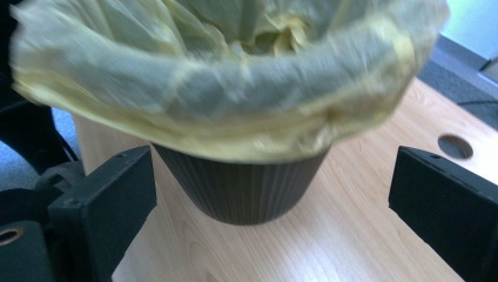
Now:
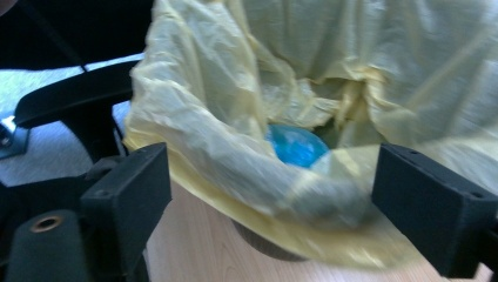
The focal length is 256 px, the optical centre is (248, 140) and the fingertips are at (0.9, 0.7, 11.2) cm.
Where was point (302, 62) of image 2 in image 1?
[229, 24]
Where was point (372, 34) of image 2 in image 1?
out of view
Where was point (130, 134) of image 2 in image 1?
[23, 78]
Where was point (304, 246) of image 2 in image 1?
[214, 149]
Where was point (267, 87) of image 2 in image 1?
[199, 53]
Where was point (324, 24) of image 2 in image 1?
out of view
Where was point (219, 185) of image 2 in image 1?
[112, 99]
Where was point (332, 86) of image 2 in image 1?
[265, 45]
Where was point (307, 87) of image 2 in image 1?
[239, 48]
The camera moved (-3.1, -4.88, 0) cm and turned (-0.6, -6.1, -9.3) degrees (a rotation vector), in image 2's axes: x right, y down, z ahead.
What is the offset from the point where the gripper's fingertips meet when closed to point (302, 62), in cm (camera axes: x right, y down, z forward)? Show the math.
Match in image 1: (229, 24)
Lens distortion: small
Corrected for the turn = (229, 24) rotated by (0.6, 6.1, 9.3) degrees = (275, 21)
Parallax in y = 21 - 62 = -41 px
Pixels from centre = 21 - 140 = -119 px
Depth = (focal length * move down - pixels from centre * move ahead) / parallax = (256 * (-4.88) - (-119) * 0) / (-41) = (-1249.28 - 0) / (-41) = -1249.28 / (-41) = 30.5 cm
Right of the camera = (x - centre x) * depth / focal length = (302 - 248) * 30.5 / 256 = 6.4 cm
Down from the camera = (y - centre y) * depth / focal length = (62 - 140) * 30.5 / 256 = -9.3 cm
Offset = (right, down, depth) - fingertips = (6.4, -9.3, 30.5) - (0.9, 0.7, 11.2) = (5.5, -10.0, 19.3) cm
Would closing now pinch that exact spot? no
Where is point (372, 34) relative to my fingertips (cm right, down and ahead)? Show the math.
Match in image 1: out of view, so can't triangulate
Estimated depth: about 25.1 cm
Right of the camera: about 12.3 cm
Down from the camera: about -10.5 cm
Offset = (right, down, depth) - fingertips = (12.3, -10.5, 25.1) - (0.9, 0.7, 11.2) = (11.4, -11.2, 13.9) cm
Would closing now pinch that exact spot? no
